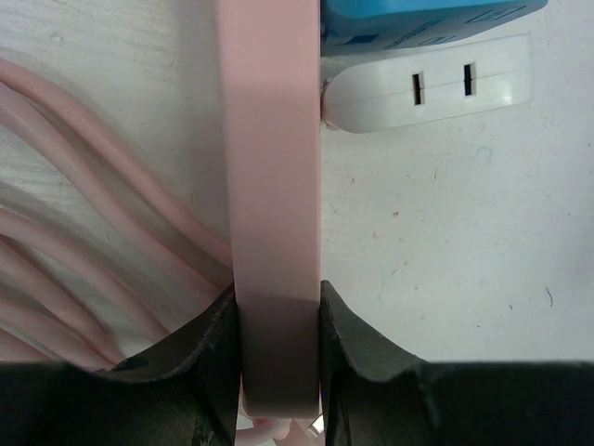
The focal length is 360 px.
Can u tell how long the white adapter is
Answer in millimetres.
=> 53
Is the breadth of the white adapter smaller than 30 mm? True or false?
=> True.
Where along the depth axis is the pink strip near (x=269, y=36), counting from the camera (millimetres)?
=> 87
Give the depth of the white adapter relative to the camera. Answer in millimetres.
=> 88
